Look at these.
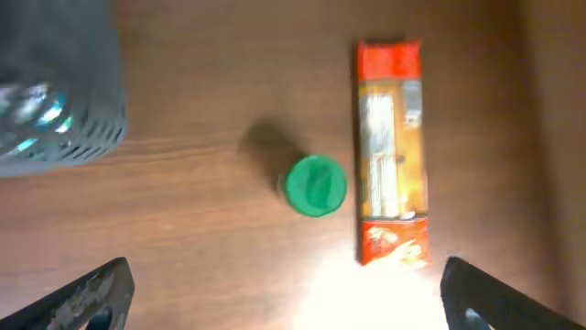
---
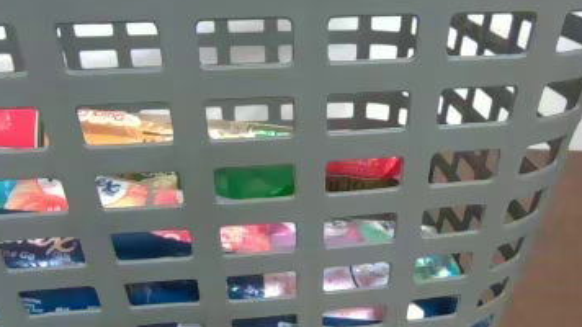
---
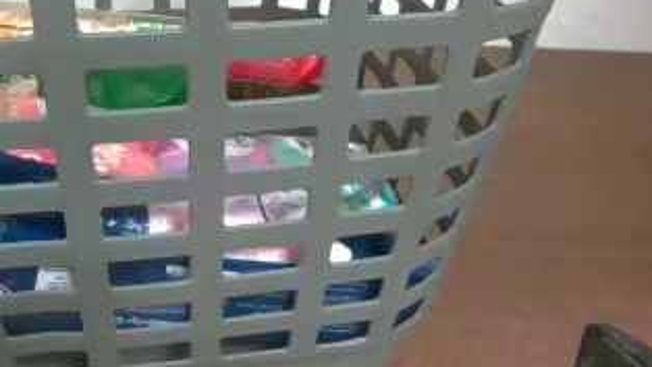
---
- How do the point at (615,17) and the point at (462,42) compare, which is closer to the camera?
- the point at (462,42)
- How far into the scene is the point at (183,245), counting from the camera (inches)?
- 8.1 inches
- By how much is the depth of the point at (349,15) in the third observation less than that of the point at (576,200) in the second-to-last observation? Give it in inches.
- 12.7 inches
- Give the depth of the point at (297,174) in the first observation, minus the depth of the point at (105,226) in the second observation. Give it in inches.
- 5.4 inches
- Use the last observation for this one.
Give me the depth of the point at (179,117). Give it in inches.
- 6.8 inches
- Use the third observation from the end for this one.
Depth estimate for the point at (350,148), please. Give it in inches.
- 16.2 inches
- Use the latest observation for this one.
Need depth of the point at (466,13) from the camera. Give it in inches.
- 7.0 inches
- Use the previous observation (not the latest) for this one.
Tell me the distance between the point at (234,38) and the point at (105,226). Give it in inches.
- 10.1 inches
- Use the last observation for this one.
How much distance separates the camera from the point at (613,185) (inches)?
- 17.9 inches
